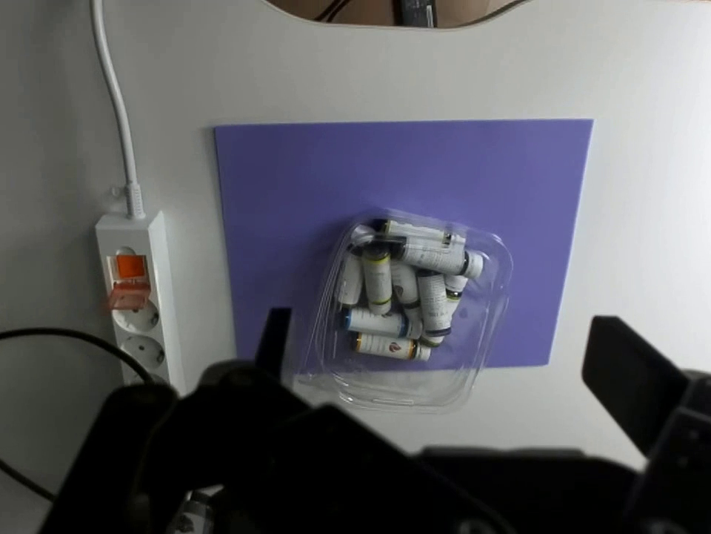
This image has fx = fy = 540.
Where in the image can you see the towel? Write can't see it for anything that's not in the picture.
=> can't see it
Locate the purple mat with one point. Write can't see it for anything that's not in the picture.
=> (405, 166)
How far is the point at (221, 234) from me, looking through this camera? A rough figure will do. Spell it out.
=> Four hundred ninety-eight millimetres
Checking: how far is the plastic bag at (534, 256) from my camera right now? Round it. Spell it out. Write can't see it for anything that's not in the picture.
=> can't see it
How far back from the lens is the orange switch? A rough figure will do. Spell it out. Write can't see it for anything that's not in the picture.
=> Four hundred sixty-five millimetres
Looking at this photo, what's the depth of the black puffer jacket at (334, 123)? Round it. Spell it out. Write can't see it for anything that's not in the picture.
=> can't see it
